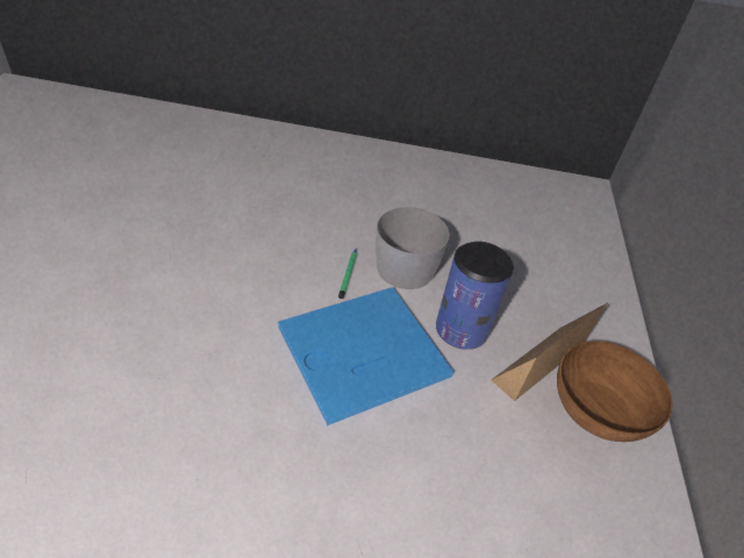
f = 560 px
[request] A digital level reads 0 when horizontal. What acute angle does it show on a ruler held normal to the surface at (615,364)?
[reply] approximately 26°
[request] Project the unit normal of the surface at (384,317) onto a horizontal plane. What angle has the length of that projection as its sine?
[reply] approximately 0°
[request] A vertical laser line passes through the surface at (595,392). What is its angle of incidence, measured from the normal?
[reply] approximately 0°
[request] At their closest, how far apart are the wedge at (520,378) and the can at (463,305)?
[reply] approximately 0.039 meters
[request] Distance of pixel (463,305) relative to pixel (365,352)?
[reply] approximately 0.124 meters
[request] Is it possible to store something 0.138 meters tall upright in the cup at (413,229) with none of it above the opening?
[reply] no
